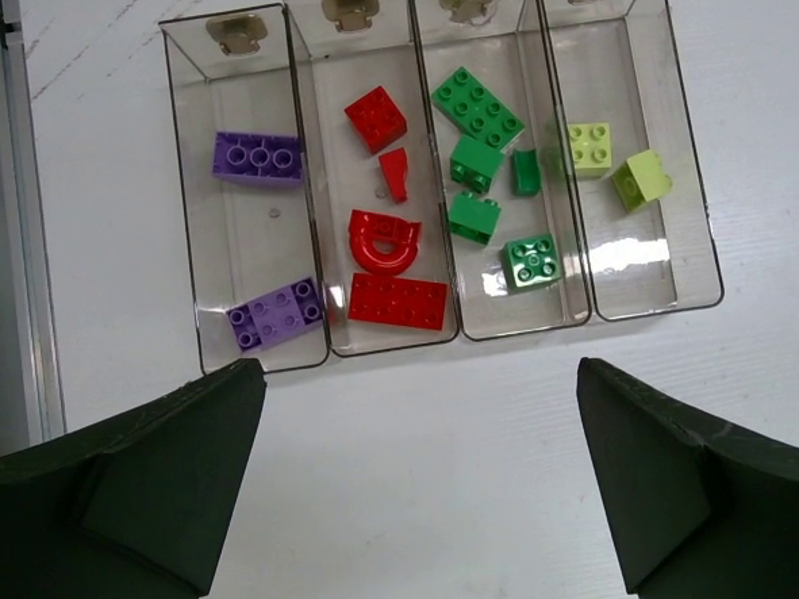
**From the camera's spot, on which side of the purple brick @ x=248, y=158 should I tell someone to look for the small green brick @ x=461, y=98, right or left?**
right

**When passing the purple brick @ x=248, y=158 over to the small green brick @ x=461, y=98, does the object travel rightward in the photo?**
yes

